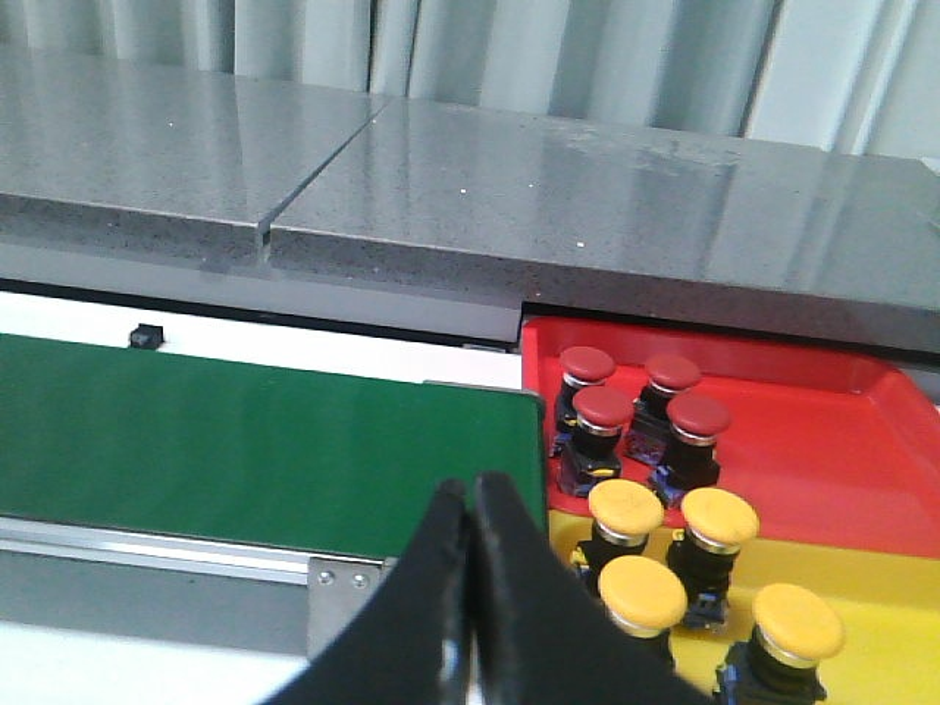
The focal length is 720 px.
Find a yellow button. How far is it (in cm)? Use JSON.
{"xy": [627, 510], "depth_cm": 36.2}
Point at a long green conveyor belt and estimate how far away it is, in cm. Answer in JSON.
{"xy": [122, 439], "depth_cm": 38.3}
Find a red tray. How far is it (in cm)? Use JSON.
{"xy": [830, 444], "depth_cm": 56.3}
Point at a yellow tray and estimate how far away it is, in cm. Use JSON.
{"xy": [886, 595], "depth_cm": 42.1}
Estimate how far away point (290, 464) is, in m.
0.379
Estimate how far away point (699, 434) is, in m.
0.434
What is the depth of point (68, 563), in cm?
39.3
